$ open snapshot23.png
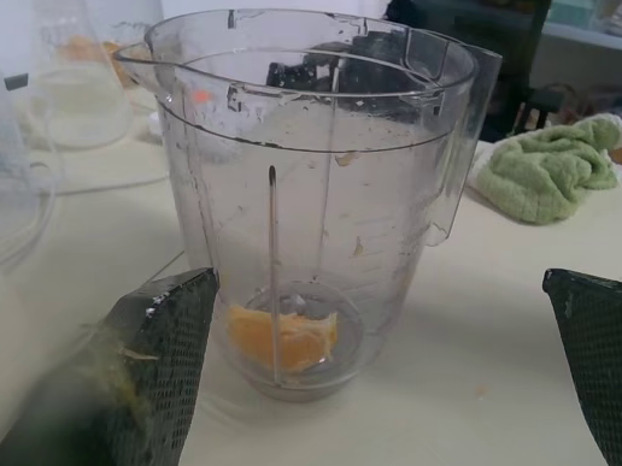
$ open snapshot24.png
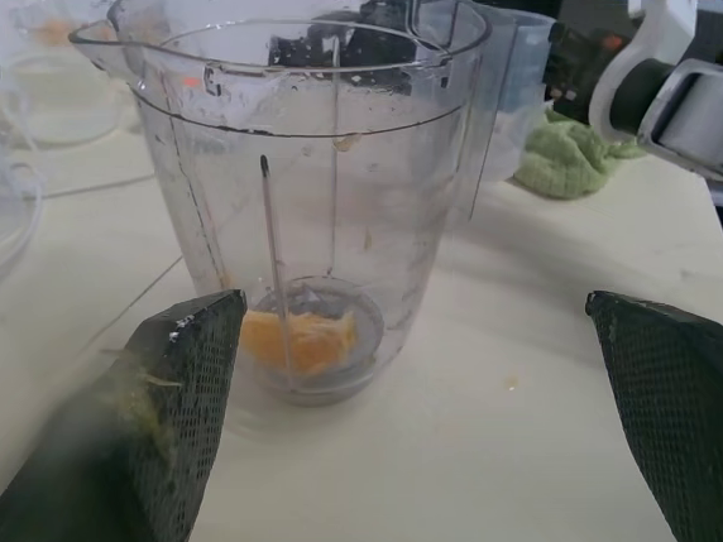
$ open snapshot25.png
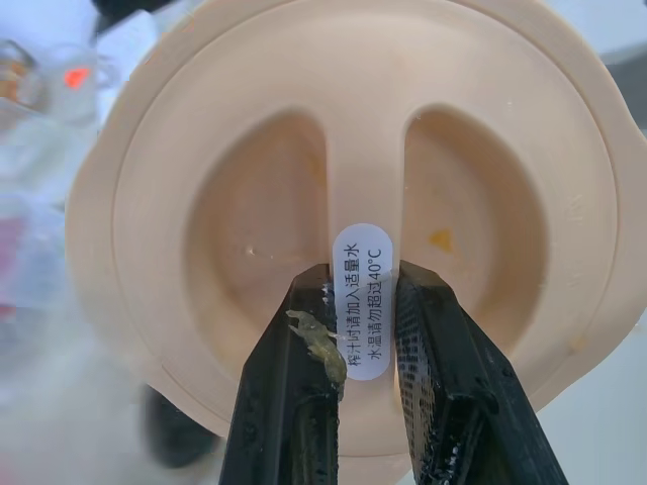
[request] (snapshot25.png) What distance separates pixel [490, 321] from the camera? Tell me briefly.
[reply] About 10.5 cm.
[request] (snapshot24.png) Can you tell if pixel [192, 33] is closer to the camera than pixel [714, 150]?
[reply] Yes
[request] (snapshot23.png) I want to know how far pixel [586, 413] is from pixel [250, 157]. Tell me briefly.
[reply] About 11.2 cm, straight-line.
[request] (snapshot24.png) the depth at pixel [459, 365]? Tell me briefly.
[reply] Roughly 27.4 cm.
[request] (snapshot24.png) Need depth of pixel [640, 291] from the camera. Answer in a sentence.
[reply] Pixel [640, 291] sits about 33.4 cm away.
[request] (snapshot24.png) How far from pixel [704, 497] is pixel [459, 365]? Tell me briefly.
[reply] Just about 21.0 cm.
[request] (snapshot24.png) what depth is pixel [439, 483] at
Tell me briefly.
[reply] 22.0 cm from the camera.
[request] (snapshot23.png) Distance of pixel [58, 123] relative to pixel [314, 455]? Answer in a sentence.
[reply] It's about 40.5 cm.
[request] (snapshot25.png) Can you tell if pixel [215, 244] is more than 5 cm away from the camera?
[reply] Yes
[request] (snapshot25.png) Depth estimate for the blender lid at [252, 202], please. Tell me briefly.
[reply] Roughly 10.0 cm from the viewpoint.
